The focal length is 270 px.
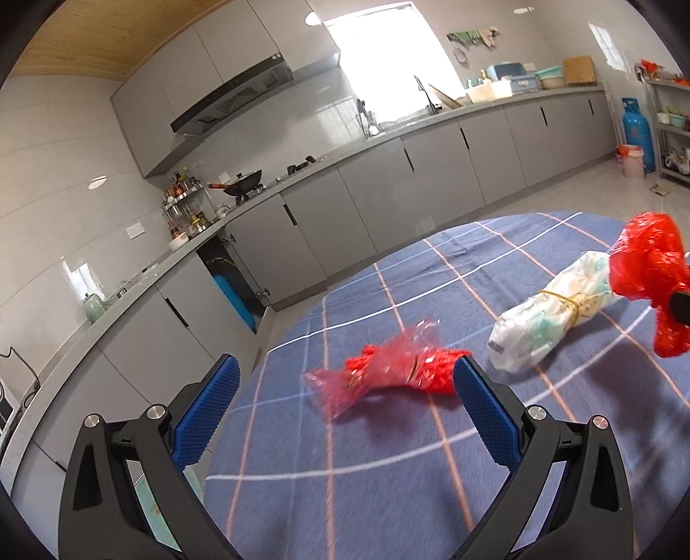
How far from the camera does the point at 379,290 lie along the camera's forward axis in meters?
0.360

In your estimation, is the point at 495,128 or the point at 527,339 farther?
the point at 495,128

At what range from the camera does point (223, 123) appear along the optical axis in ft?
5.700

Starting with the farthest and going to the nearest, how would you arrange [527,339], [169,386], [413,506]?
1. [169,386]
2. [527,339]
3. [413,506]

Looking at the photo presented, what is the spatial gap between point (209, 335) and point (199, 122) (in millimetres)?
1590

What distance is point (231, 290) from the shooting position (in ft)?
5.306

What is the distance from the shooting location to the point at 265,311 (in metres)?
1.861

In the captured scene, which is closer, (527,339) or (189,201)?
(527,339)

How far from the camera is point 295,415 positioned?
234 millimetres

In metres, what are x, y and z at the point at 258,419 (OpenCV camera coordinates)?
(-0.091, 0.144, 0.244)

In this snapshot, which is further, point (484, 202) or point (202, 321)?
point (484, 202)

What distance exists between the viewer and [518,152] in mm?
1469

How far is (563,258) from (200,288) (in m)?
1.327

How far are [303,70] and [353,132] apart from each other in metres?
0.670

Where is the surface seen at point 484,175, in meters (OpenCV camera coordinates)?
(0.964, -0.741, 1.555)

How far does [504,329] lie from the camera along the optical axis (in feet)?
0.549

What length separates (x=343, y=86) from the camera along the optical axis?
1.714 meters

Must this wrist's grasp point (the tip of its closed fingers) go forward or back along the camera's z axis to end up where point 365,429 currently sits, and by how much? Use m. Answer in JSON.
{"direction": "forward", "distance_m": 0.066}

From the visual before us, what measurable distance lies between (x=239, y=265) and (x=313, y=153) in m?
1.053

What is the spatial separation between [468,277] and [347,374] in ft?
0.621

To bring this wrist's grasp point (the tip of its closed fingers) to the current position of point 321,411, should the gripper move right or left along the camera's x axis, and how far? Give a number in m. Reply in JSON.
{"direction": "left", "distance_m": 0.022}

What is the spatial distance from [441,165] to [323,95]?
110.9cm

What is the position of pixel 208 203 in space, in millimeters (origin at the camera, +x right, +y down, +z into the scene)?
(-1198, -694, 2032)

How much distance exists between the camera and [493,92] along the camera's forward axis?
1.327 metres

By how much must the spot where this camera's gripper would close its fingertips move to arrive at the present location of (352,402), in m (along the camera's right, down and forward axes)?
(0.007, 0.066, 0.079)

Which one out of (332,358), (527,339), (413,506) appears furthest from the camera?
(332,358)

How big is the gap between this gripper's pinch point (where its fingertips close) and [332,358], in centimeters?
16.4
